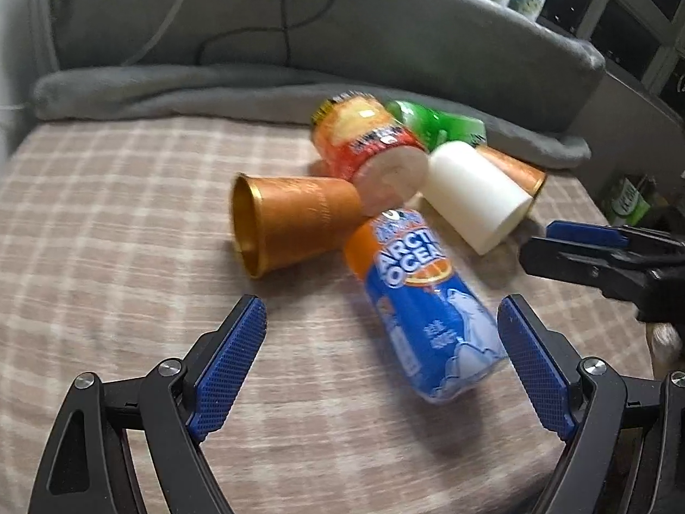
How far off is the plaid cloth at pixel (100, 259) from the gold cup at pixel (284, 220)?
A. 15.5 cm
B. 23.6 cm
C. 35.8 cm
A.
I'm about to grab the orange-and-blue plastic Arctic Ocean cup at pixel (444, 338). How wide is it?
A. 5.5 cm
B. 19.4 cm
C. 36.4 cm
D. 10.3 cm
A.
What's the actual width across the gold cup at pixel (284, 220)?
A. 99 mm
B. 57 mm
B.
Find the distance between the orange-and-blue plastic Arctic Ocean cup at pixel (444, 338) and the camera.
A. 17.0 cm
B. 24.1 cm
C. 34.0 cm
A.
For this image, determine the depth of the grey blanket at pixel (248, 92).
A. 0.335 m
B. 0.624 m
A.
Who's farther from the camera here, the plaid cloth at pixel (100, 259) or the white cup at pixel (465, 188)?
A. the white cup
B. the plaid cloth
A.
